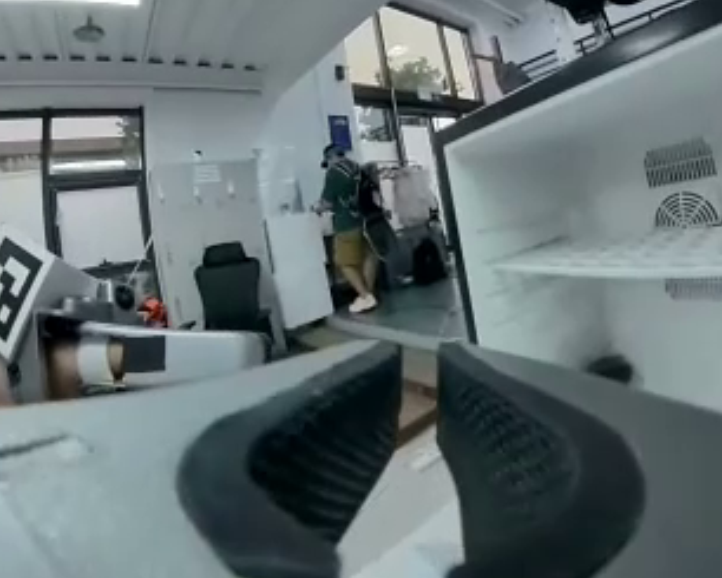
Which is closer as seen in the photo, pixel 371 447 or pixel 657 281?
pixel 371 447

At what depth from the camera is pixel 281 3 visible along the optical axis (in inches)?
81.71

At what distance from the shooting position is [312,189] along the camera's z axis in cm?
373.8

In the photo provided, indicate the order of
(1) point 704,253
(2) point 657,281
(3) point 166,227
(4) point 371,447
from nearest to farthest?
(4) point 371,447 < (1) point 704,253 < (2) point 657,281 < (3) point 166,227

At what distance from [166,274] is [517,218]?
287.0 cm

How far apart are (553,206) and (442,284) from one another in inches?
131.32

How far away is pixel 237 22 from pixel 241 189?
140.4 centimetres

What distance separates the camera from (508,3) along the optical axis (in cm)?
467.9

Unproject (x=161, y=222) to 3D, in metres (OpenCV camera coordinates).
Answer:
(-1.566, -0.428, 2.655)

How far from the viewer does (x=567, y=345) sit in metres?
0.481

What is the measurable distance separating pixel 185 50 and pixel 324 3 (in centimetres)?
139.0

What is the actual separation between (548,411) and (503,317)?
393 millimetres

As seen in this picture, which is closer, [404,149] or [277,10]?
[277,10]

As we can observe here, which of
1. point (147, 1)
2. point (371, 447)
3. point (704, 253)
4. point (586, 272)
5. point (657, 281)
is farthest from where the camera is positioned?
point (147, 1)

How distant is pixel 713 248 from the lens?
0.220 meters

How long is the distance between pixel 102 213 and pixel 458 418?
3.720 metres

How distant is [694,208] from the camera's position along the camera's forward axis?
0.294 meters

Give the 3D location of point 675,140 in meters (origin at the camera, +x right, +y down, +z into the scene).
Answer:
(0.360, -0.143, 0.285)

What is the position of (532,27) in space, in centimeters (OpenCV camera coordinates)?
(312.1, -465.0, 477.0)

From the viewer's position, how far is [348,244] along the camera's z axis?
10.511 ft

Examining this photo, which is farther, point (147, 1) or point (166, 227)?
point (166, 227)

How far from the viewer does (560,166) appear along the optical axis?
1.390ft

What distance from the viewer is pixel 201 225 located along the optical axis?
9.248 ft
